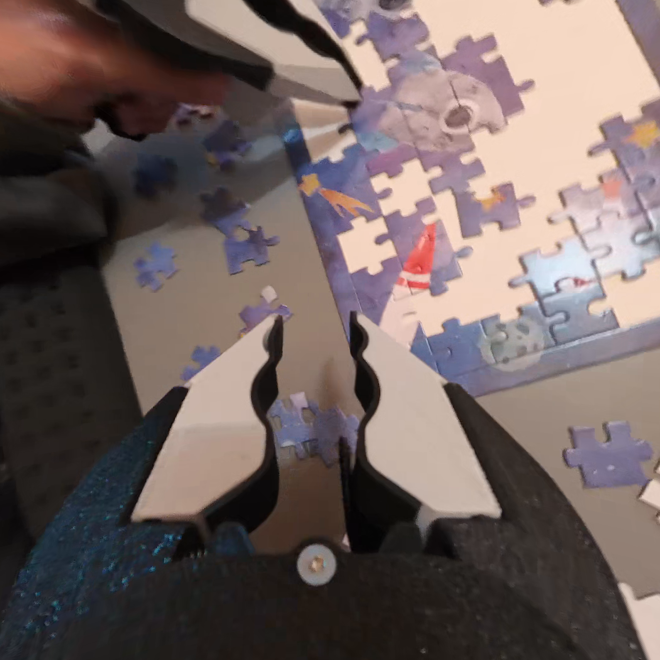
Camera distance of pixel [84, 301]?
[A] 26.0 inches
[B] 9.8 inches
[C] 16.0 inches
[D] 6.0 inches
B
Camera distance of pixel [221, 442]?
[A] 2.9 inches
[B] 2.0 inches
A
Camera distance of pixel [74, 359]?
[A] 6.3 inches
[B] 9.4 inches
B
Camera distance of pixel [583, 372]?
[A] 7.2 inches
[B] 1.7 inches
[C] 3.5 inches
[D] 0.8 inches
A
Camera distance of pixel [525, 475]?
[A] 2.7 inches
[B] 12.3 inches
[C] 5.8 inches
A
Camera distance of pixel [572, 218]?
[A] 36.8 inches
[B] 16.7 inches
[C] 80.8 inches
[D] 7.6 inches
D
